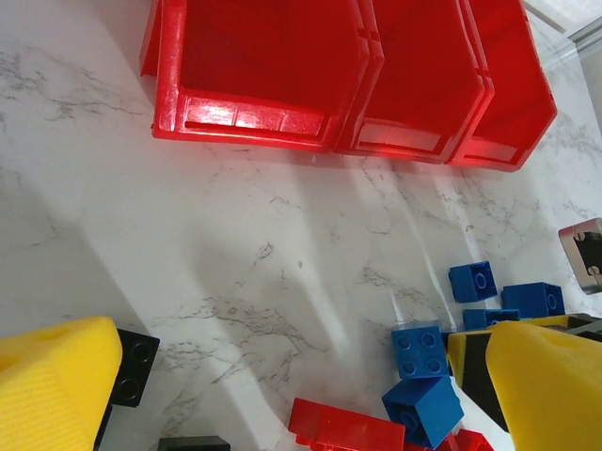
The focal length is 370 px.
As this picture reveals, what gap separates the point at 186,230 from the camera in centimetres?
21.9

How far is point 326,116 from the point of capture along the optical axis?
23.7 centimetres

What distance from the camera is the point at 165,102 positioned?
0.611ft

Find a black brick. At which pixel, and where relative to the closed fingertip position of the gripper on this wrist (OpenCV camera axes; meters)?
(133, 369), offset (-0.078, 0.038, 0.074)

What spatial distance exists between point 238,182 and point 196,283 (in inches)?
2.82

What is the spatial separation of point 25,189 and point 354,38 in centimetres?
19.9

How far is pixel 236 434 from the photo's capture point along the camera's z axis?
204mm

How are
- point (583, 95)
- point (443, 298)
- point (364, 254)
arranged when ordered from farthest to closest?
point (583, 95) → point (443, 298) → point (364, 254)

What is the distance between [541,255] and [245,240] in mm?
366

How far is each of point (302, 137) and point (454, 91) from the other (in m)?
0.15

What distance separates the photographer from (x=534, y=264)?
409 mm

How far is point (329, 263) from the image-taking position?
0.27m

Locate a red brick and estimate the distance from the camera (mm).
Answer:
(347,427), 205 mm

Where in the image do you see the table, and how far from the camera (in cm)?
[303, 392], 23.1 cm

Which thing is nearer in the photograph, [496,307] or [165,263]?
[165,263]

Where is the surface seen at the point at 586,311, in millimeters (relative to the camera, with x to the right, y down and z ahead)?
(350, 107, 444)

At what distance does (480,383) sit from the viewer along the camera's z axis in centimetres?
22.1

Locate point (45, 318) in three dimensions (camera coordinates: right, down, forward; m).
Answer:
(-0.121, 0.045, 0.174)

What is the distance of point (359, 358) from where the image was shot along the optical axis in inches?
10.20

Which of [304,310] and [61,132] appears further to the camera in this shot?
[304,310]
